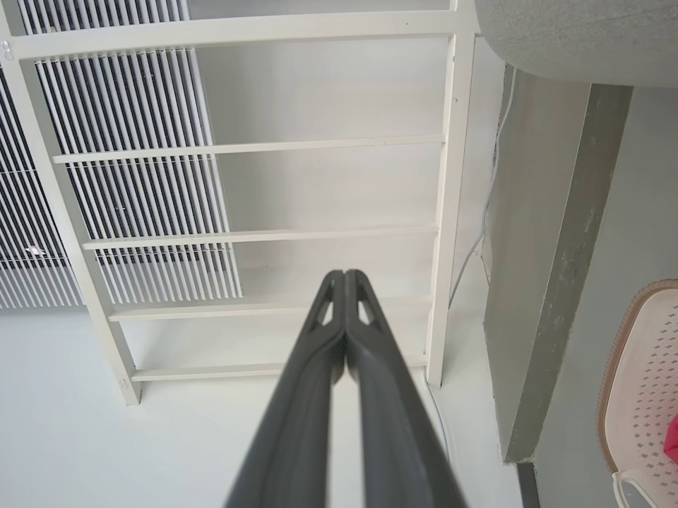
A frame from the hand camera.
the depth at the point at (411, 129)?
approx. 38 inches
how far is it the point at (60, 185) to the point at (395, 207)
approx. 33 inches
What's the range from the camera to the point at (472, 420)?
approx. 38 inches
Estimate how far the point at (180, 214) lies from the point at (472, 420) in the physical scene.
approx. 37 inches
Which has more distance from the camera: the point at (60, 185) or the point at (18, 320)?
the point at (18, 320)
